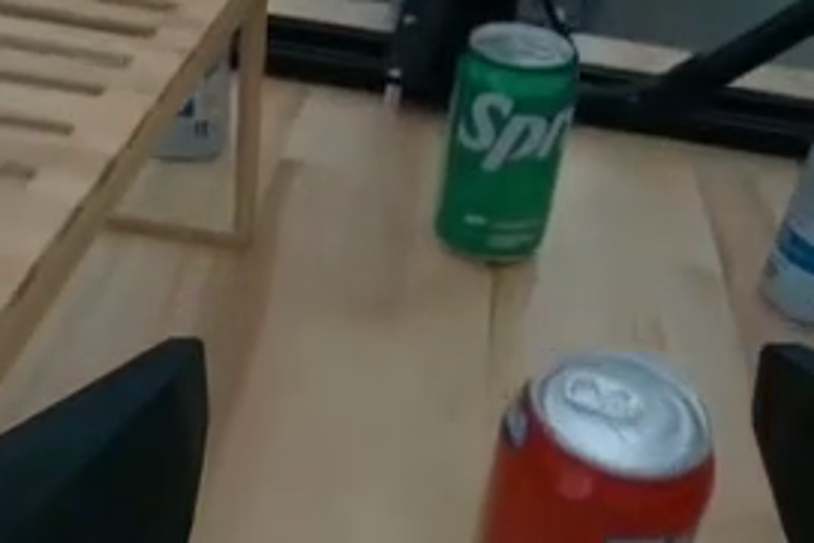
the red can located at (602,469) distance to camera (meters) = 0.264
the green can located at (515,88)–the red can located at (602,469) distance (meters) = 0.266
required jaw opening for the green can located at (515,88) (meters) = 0.061
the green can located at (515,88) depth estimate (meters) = 0.492
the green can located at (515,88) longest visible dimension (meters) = 0.131
